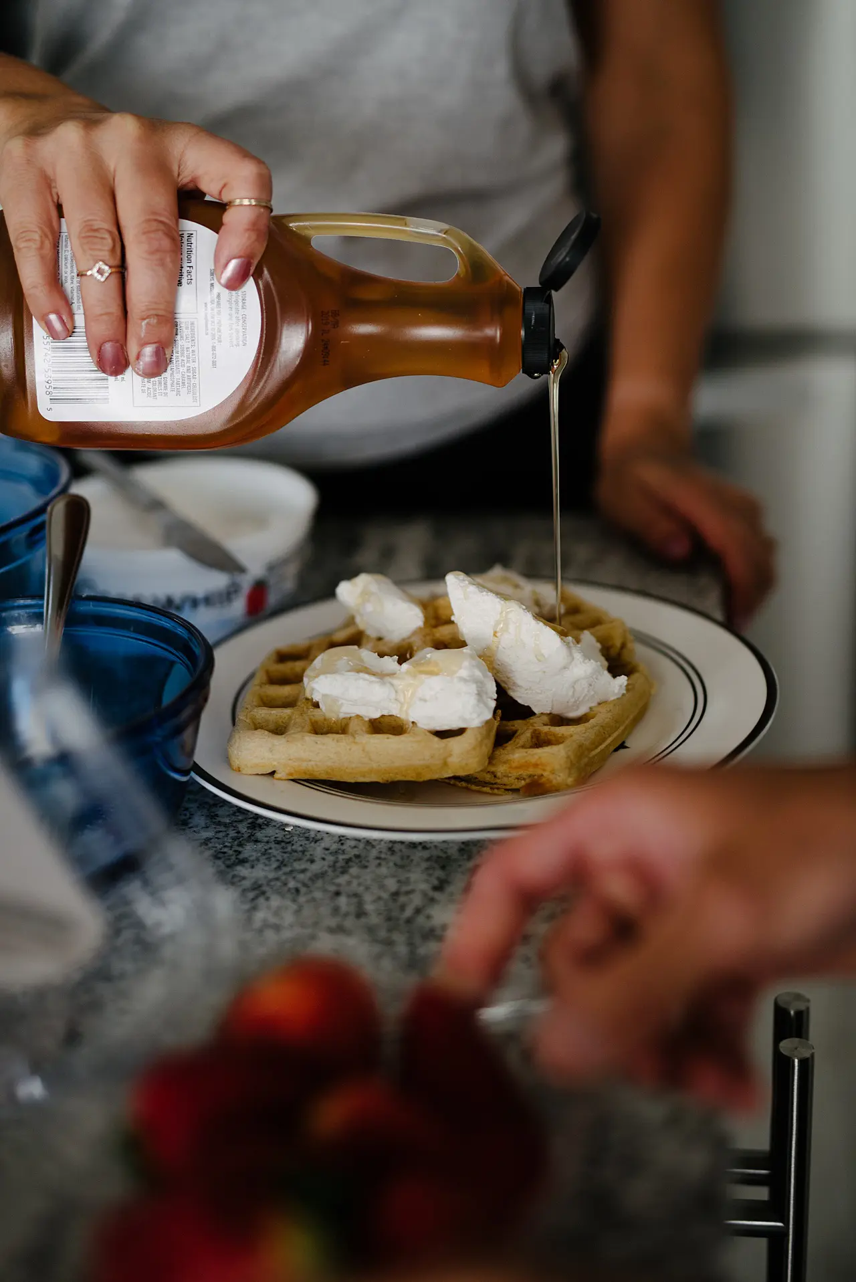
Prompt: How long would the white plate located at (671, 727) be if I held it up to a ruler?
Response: I make the white plate located at (671, 727) about 23.7 cm.

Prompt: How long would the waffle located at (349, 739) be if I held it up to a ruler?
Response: I make the waffle located at (349, 739) about 10.3 cm.

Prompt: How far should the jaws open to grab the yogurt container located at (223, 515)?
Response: I'd say 11.4 cm.

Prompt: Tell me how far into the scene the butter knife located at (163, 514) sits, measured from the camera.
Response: Around 85.2 cm.

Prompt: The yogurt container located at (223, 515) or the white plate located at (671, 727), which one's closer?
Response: Going with the white plate.

